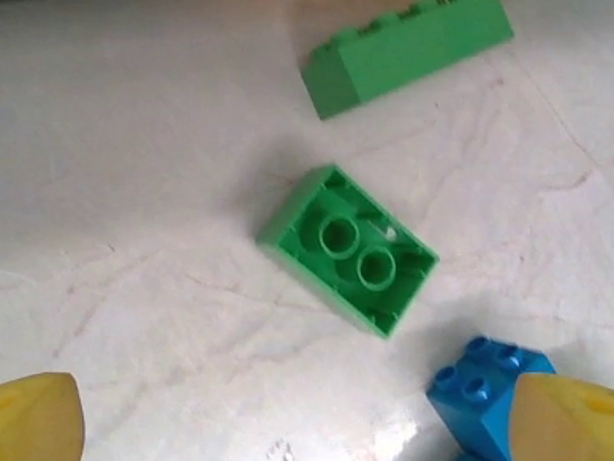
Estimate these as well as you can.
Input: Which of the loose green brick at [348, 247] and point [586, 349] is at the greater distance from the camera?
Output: Point [586, 349]
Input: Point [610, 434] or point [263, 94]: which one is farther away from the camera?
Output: Point [263, 94]
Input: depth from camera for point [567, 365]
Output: 25.1 cm
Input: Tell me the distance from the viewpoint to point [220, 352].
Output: 20.0 cm
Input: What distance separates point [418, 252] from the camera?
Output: 20.3 cm
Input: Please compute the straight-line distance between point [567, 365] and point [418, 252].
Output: 9.3 cm
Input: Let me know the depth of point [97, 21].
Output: 18.5 cm
